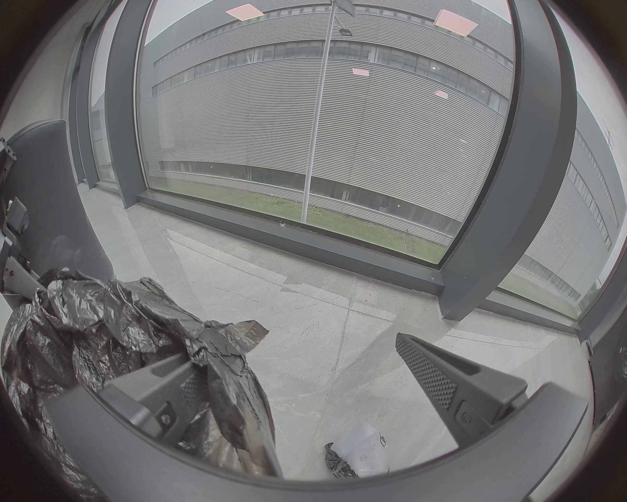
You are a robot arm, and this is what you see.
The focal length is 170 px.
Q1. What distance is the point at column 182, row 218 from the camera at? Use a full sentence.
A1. The camera sees the point at column 182, row 218 at a depth of 556 mm.

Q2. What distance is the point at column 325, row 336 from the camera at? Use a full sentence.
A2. The camera sees the point at column 325, row 336 at a depth of 317 mm.

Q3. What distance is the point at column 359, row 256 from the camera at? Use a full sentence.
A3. The camera sees the point at column 359, row 256 at a depth of 453 mm.

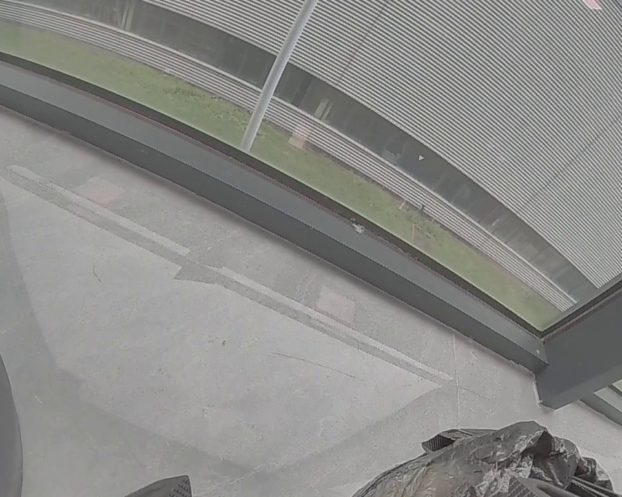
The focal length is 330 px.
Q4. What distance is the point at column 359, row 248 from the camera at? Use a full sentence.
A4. The camera sees the point at column 359, row 248 at a depth of 535 mm.

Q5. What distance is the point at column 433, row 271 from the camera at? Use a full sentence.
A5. The camera sees the point at column 433, row 271 at a depth of 594 mm.

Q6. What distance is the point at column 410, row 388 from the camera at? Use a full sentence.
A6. The camera sees the point at column 410, row 388 at a depth of 445 mm.

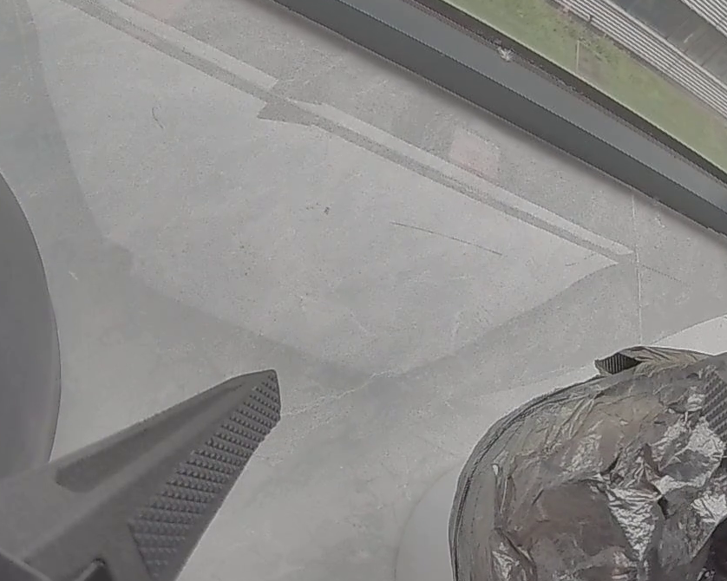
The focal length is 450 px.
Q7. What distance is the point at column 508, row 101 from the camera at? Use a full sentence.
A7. The camera sees the point at column 508, row 101 at a depth of 473 mm.

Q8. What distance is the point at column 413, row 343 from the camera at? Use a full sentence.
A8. The camera sees the point at column 413, row 343 at a depth of 385 mm.

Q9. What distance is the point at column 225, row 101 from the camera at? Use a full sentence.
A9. The camera sees the point at column 225, row 101 at a depth of 396 mm.

